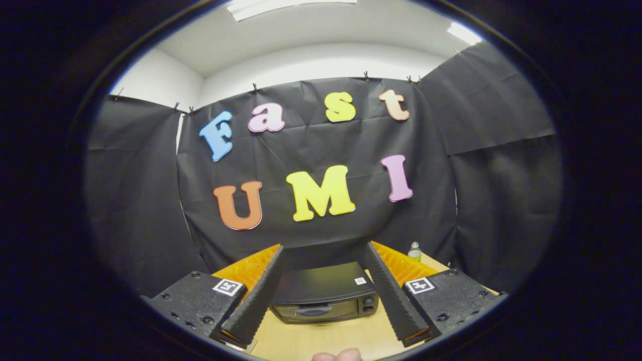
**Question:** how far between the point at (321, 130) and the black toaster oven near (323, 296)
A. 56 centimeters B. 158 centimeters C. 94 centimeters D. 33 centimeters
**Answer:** C. 94 centimeters

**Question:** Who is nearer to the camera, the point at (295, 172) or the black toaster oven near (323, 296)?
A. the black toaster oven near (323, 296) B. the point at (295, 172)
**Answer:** A. the black toaster oven near (323, 296)

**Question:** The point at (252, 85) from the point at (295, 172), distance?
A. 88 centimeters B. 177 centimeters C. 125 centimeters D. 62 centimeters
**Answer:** A. 88 centimeters

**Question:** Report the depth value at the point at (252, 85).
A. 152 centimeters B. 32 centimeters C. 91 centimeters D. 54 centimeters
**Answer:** C. 91 centimeters

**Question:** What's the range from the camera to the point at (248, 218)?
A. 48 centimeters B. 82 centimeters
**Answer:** B. 82 centimeters

